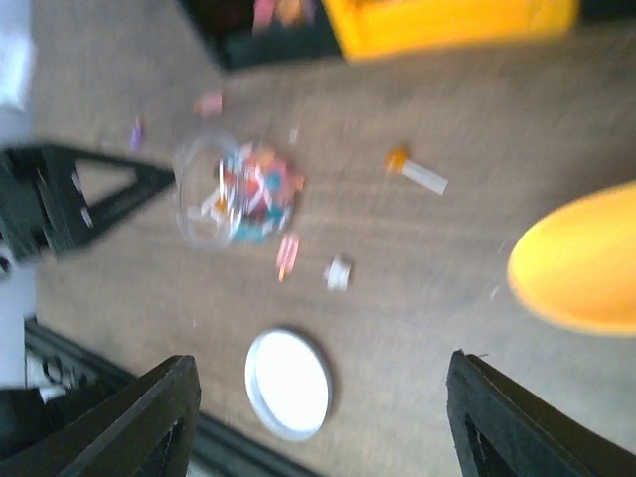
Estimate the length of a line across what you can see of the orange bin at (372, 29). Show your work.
Actual span ≈ 12.0 cm
Opposite edges: (334, 29), (567, 29)
Span in pixels = 567 - 334 = 233 px
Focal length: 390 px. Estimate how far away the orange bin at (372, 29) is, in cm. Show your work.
Depth = focal length · actual span / span in pixels = 390 · 12.0 / 233 = 20.1 cm
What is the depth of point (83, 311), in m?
0.540
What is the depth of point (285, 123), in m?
0.313
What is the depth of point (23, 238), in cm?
21.3
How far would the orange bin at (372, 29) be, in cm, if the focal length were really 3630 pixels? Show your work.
Depth = focal length · actual span / span in pixels = 3630 · 12.0 / 233 = 187.0 cm
